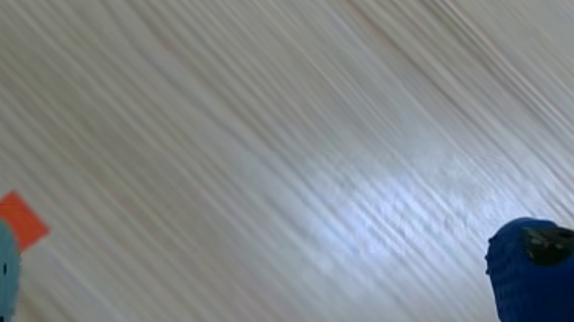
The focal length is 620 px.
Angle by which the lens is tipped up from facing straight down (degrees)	19°
